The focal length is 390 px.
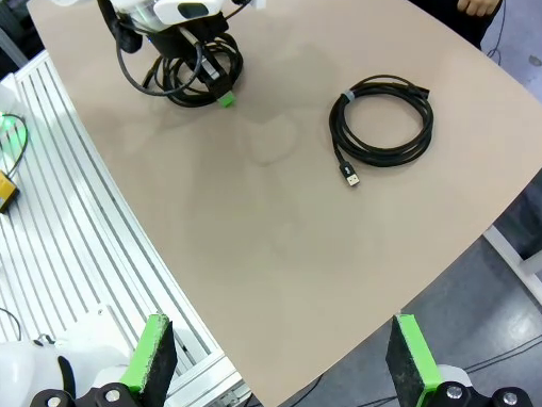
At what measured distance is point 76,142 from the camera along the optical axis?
0.780 meters

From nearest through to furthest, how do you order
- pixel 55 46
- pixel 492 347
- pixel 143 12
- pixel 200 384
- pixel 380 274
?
pixel 143 12 < pixel 380 274 < pixel 200 384 < pixel 55 46 < pixel 492 347

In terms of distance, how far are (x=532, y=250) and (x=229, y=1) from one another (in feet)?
4.151

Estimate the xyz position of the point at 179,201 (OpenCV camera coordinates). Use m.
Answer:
(-0.123, -0.003, 0.511)

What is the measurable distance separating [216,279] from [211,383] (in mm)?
202

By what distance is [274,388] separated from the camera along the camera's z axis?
0.398 m

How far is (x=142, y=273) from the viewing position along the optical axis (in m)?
0.633

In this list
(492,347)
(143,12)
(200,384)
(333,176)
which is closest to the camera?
(143,12)

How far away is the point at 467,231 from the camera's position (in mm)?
437

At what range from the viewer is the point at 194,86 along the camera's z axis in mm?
592

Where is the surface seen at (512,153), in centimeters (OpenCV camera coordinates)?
(34.0, -7.6, 47.0)

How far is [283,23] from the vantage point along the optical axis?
24.63 inches

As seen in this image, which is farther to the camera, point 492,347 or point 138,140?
point 492,347

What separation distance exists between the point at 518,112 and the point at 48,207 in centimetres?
88.4

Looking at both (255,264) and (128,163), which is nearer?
(255,264)

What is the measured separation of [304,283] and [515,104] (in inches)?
16.70

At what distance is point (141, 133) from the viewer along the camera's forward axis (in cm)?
57.1

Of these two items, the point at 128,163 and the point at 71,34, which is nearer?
the point at 128,163

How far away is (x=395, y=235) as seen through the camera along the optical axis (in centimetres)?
45.0

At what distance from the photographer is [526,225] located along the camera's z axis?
1.138 m

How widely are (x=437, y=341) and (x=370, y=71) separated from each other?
1.018 meters

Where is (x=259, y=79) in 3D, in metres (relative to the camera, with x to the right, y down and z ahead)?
(-0.018, -0.192, 0.579)

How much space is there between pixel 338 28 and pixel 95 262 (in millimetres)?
594
